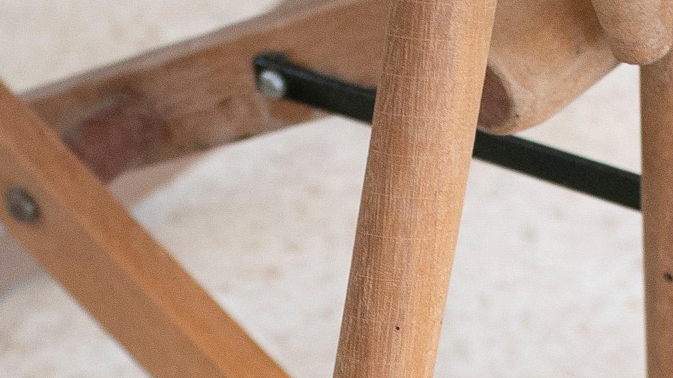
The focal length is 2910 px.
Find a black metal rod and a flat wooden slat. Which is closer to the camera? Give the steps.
Black metal rod: at (483, 144), depth: about 98.2 cm
Flat wooden slat: at (104, 113), depth: about 110.6 cm
Depths: 98.2 < 110.6
Closer to the camera: black metal rod
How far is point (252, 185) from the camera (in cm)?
165.3
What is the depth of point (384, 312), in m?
0.82
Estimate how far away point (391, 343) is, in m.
0.83
